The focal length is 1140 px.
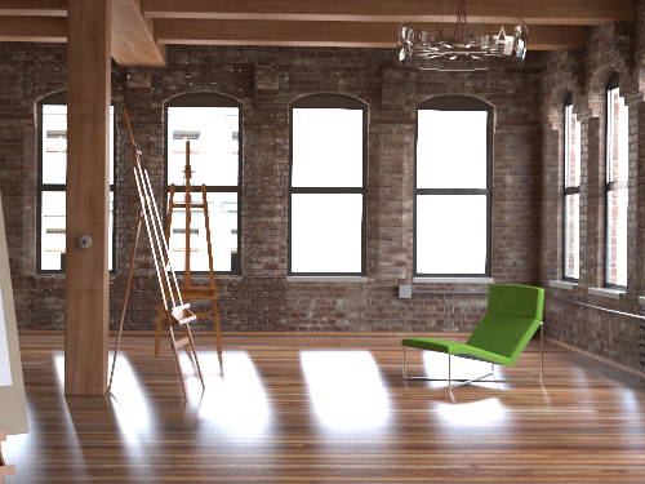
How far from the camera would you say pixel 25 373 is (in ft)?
31.6

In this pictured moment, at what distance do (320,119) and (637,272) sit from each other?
185 inches

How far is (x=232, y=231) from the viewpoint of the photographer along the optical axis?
13474 millimetres

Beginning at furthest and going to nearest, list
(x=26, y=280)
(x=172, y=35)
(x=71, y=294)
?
(x=26, y=280), (x=172, y=35), (x=71, y=294)

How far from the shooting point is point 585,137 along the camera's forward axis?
11.8 meters

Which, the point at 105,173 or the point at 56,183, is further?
the point at 56,183

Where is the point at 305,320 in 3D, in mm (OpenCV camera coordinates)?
(-206, 921, 13389)

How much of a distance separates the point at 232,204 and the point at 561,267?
387 cm

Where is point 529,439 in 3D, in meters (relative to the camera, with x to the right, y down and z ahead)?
(1.25, 1.19, 6.93)

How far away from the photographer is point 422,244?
13628 millimetres

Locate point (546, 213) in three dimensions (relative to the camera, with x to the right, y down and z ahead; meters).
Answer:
(2.57, -0.33, 13.23)

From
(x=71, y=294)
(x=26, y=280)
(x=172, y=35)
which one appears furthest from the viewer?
(x=26, y=280)

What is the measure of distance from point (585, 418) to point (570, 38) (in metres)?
5.13

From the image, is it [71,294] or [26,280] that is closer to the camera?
[71,294]

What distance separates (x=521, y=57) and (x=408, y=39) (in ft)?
2.31

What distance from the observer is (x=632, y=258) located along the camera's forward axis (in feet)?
33.8

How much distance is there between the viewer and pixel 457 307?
44.3 feet

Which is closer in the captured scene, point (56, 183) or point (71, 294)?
point (71, 294)

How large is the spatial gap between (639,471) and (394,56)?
26.6 feet

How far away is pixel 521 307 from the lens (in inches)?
376

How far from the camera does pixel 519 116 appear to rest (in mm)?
13491

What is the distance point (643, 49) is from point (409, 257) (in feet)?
14.4

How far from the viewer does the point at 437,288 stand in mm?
13491
